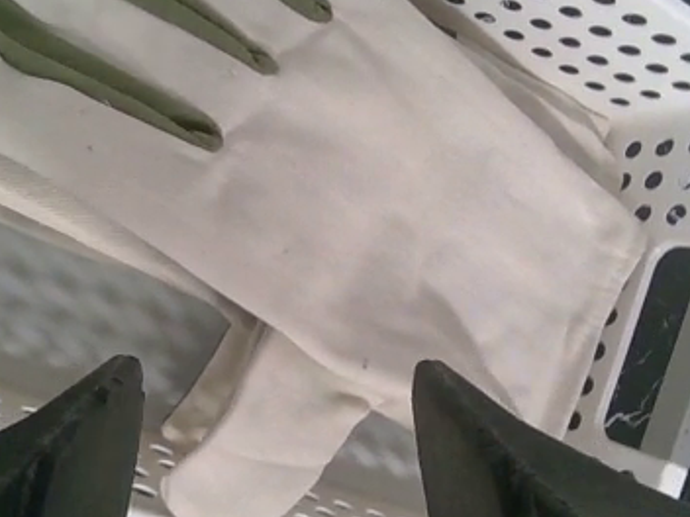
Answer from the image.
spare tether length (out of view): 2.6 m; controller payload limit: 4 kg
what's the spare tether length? 2.6 m
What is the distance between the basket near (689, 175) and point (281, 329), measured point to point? 182 mm
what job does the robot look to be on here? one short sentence It looks like handling work gloves in a basket, either picking them up or placing them.
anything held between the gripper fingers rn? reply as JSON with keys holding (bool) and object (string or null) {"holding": false, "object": null}
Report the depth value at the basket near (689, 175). 309 mm
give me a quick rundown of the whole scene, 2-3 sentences Cream fabric with green strips, which looks like work gloves, lies in a white plastic basket with perforated sides. Two dark gripper fingers come in from the bottom edge, spread apart. A dark surface with pale veins shows through an opening in the basket on the right.
